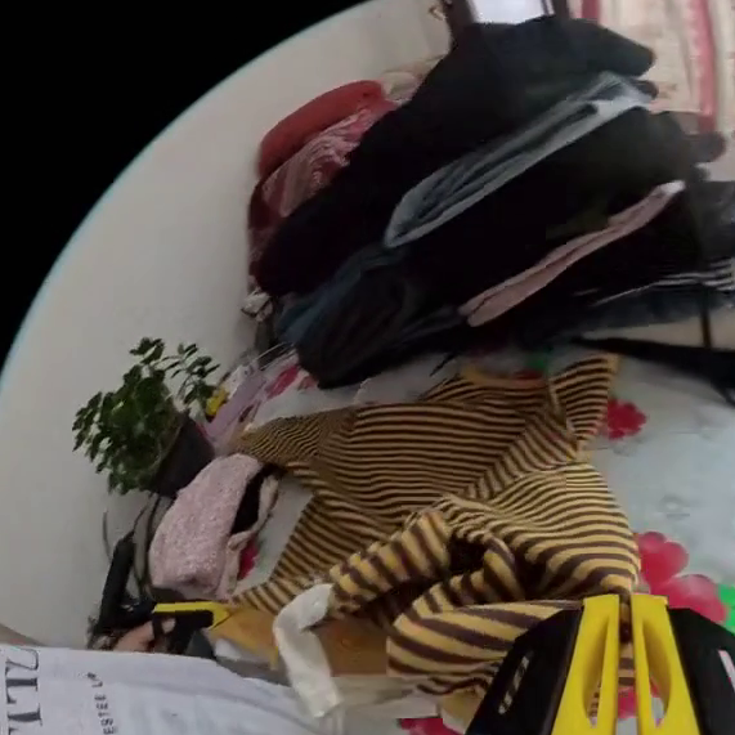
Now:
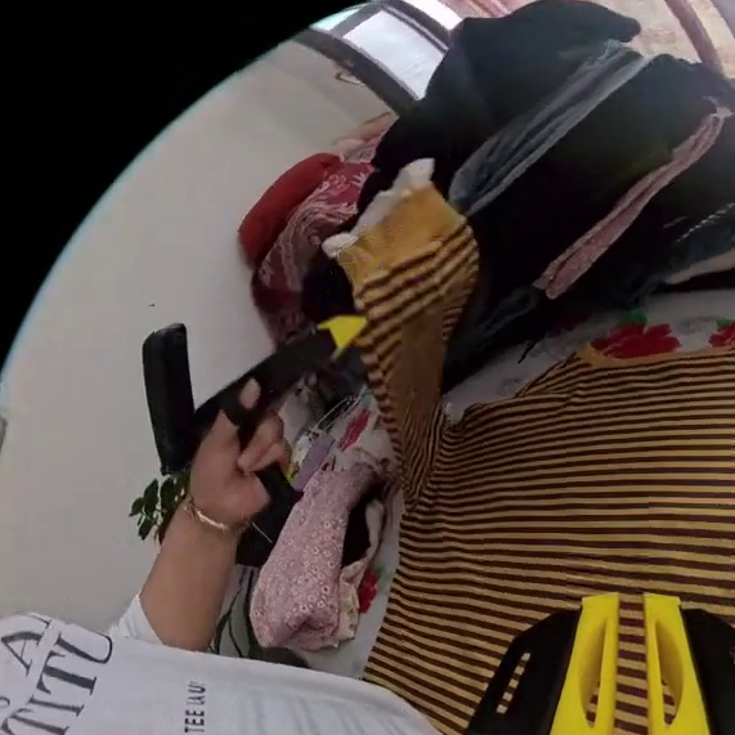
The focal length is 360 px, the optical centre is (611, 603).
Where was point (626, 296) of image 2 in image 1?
[538, 341]
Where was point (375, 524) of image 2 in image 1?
[266, 500]
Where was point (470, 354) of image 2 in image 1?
[391, 350]
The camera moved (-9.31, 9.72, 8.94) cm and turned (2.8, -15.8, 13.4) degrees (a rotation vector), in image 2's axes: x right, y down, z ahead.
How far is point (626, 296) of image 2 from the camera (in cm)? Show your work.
Match in image 1: (538, 341)
Lens distortion: too large to triangulate
Estimated depth ≈ 41.9 cm
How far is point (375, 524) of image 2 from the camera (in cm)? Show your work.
Match in image 1: (266, 500)
Lens distortion: too large to triangulate
Estimated depth ≈ 49.7 cm
